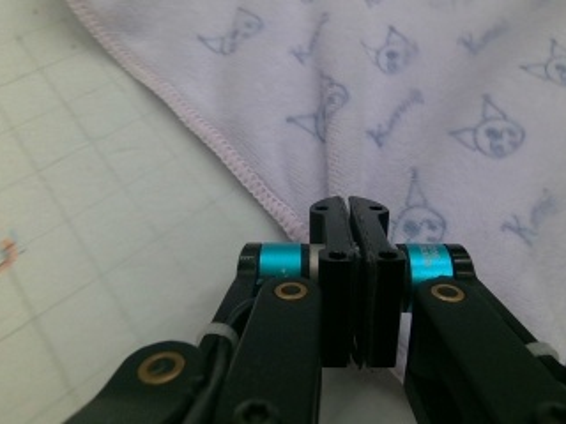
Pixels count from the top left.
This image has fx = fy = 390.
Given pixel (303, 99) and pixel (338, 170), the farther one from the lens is pixel (303, 99).
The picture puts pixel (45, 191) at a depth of 13.3 centimeters.
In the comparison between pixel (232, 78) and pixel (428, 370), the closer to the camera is pixel (428, 370).
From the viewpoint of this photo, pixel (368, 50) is 16.1 centimeters away.
